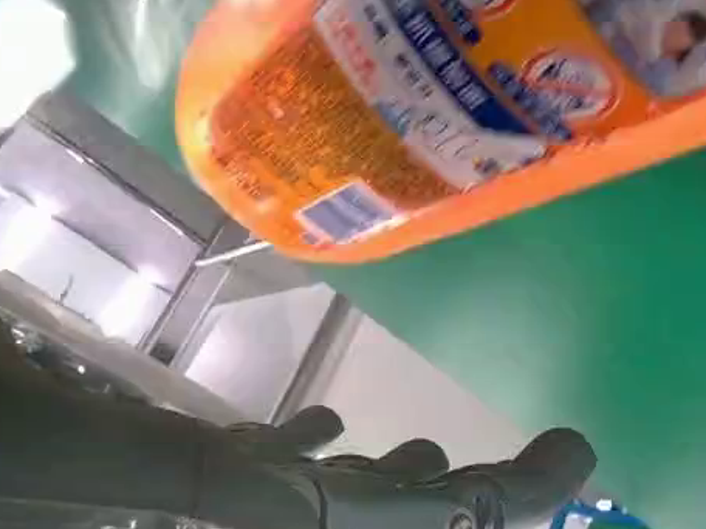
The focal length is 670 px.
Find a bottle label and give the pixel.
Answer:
(482, 95)

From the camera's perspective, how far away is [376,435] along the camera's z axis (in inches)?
41.91

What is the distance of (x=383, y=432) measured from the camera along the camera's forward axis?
42.07 inches

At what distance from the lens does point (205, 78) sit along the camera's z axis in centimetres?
16.8

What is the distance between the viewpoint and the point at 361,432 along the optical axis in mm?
1058
